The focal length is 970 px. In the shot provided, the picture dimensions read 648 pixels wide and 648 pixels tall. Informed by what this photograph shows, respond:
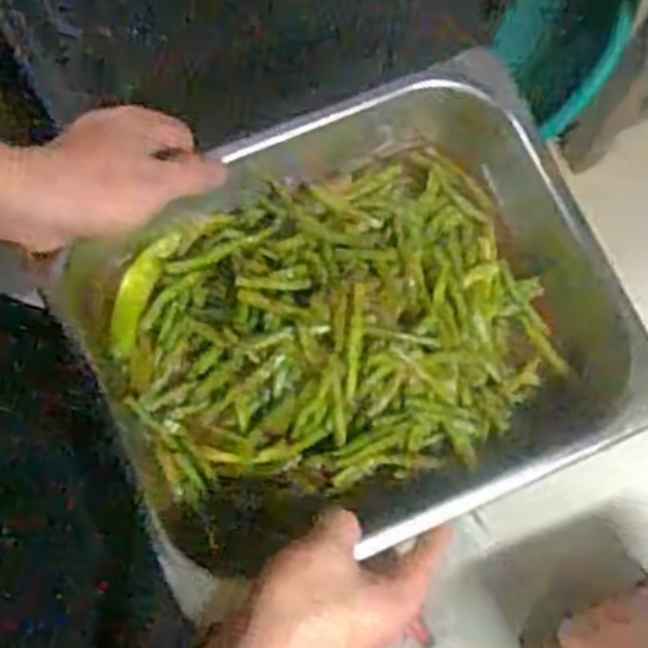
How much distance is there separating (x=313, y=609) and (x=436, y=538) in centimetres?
8.8

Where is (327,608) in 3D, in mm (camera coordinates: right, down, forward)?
(2, 148, 494)

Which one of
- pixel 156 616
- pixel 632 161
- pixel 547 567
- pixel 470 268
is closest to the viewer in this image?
pixel 156 616

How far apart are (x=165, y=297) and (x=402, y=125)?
0.194 metres

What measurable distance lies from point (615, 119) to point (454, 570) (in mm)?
807

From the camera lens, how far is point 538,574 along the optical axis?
5.094 ft

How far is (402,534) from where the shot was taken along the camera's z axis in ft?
1.774

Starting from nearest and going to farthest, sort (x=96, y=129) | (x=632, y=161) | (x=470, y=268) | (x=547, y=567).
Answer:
(x=96, y=129) < (x=470, y=268) < (x=547, y=567) < (x=632, y=161)

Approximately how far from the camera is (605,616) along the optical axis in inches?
51.96

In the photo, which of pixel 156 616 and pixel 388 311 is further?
pixel 388 311

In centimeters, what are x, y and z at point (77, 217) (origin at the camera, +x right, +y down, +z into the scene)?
(-13.5, -5.8, 53.1)

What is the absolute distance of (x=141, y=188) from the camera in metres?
0.545

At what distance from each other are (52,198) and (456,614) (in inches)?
46.22

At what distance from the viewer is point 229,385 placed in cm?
60.5

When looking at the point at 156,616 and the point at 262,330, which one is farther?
the point at 262,330

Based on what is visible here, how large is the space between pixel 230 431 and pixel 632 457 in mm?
1704

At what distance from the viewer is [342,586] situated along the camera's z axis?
49.9cm

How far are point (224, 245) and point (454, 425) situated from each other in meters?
0.185

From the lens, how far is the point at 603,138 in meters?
1.766

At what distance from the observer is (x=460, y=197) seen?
2.204 feet

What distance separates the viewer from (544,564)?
157.8cm

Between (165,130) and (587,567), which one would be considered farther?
(587,567)

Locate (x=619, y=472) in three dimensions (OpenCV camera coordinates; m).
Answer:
(0.649, 0.327, 2.139)
